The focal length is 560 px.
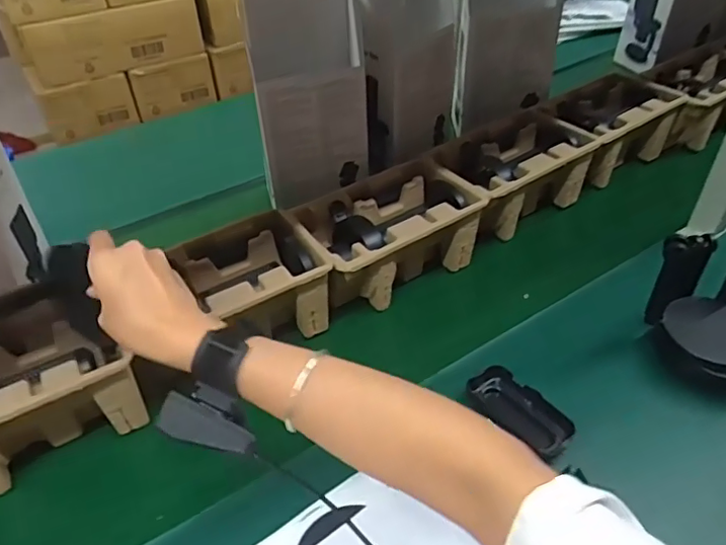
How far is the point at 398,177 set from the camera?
0.776 meters

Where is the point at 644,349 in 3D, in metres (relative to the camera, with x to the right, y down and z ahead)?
(0.307, 0.085, 0.619)

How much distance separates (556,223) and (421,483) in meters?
0.642

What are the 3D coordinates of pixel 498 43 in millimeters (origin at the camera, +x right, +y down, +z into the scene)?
(221, -373, 926)

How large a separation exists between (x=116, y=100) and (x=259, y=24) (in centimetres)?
99.7

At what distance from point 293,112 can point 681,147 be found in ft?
2.317

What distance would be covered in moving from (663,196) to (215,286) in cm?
80.8

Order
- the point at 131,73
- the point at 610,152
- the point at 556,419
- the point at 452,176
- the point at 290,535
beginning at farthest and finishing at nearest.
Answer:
the point at 131,73 → the point at 610,152 → the point at 452,176 → the point at 556,419 → the point at 290,535

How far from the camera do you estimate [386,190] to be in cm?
76.2

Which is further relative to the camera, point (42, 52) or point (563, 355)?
point (42, 52)

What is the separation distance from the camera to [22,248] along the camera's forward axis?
63.8 centimetres

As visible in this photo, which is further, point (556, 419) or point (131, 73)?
point (131, 73)

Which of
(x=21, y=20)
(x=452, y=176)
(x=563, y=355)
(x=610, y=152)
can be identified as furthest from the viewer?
(x=21, y=20)

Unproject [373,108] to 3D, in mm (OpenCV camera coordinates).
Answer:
(15, -250, 863)

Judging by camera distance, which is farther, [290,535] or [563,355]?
[563,355]

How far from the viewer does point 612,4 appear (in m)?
1.522

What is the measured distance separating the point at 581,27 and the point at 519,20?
630 mm

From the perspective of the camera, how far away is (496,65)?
932 mm

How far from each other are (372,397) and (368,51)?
618mm

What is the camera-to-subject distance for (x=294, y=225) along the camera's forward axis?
0.690m

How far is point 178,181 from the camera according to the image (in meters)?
1.042

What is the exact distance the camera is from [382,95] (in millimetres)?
845

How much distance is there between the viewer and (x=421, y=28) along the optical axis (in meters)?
0.870
